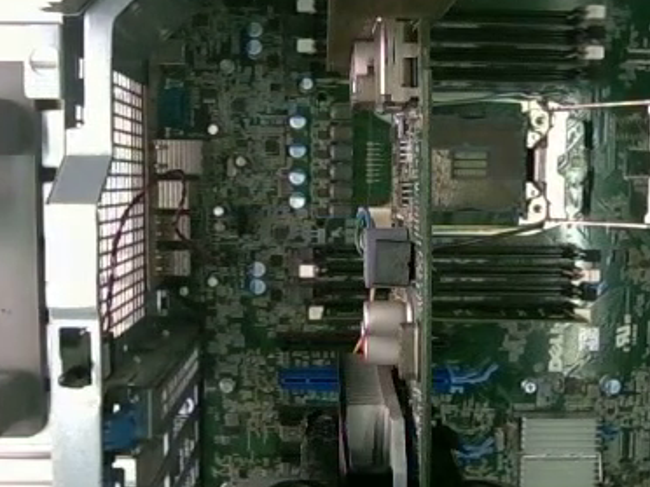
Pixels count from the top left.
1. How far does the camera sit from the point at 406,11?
12.1 centimetres
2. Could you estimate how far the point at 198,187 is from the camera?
36.3 centimetres
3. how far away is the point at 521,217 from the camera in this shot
36.3 centimetres
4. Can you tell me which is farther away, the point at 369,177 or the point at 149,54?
the point at 369,177
